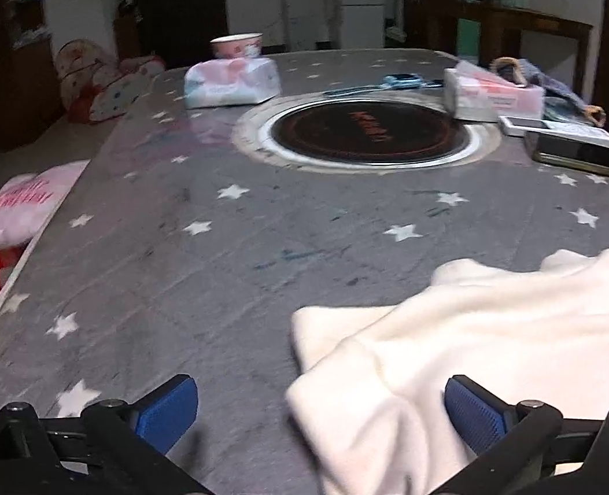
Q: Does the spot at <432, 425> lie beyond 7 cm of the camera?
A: yes
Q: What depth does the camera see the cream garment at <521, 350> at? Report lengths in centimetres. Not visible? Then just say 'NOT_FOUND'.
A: Maybe 17.7 cm.
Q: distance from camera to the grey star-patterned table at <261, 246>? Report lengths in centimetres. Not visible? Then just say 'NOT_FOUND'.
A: 28.8 cm, roughly.
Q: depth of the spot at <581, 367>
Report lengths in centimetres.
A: 16.4 cm from the camera.
